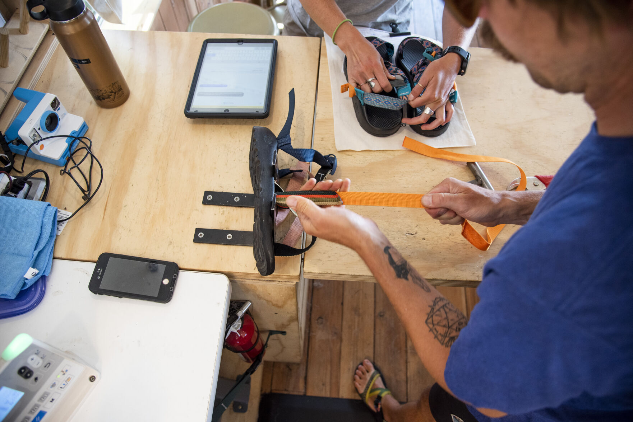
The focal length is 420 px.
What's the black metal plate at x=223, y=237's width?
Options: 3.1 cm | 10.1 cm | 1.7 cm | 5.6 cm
3.1 cm

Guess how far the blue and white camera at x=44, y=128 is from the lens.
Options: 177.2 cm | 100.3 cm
100.3 cm

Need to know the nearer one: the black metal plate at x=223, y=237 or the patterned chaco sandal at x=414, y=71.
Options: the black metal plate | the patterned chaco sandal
the black metal plate

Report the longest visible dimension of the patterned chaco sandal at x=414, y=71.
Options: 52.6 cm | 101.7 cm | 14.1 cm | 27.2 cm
27.2 cm

